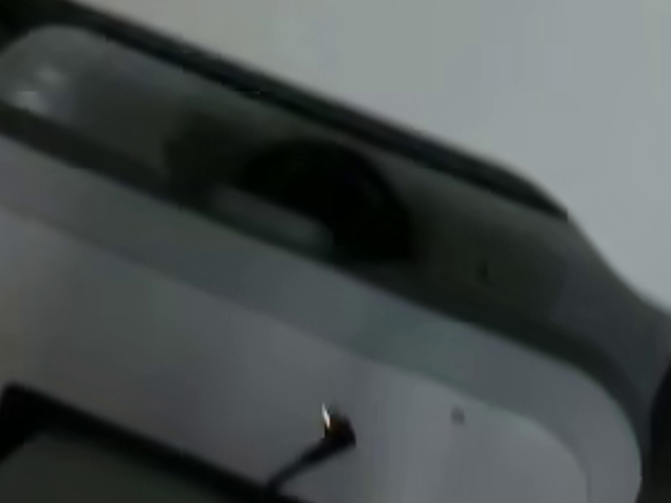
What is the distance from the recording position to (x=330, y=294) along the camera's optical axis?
2.445 feet

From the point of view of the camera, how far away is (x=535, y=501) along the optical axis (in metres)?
0.738

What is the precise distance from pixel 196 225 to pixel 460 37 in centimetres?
35.6

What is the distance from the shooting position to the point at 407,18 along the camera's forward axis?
1.392 ft

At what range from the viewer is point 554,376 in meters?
0.720

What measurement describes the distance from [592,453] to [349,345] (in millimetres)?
132

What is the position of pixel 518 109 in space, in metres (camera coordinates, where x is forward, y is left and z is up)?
(0.425, -0.053, 0.042)

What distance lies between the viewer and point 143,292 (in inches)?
30.00

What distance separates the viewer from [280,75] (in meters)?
0.444

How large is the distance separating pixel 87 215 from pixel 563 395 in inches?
10.16

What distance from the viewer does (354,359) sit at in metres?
0.740

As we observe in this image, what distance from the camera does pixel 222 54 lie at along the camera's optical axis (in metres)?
0.447

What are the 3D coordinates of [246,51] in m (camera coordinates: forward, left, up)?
(0.444, 0.027, 0.061)

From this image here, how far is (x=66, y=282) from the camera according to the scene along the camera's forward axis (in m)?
0.774

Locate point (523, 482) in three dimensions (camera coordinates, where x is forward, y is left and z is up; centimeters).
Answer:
(73.6, -9.4, -11.5)
